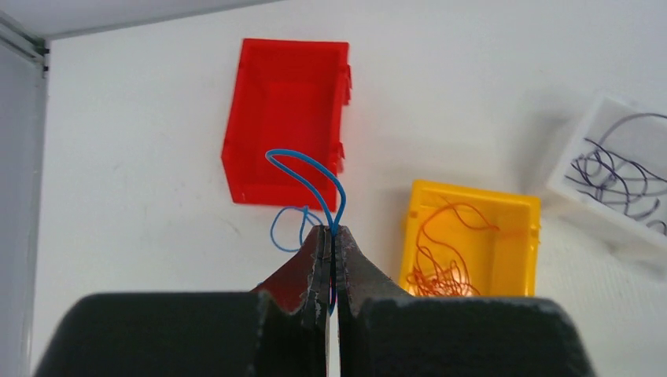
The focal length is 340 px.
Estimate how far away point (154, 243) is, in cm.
42.0
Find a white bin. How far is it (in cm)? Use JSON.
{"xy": [633, 232], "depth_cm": 30.7}
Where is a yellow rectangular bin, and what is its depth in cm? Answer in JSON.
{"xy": [471, 225], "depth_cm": 38.9}
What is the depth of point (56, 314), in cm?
41.1
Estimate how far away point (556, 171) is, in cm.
32.0
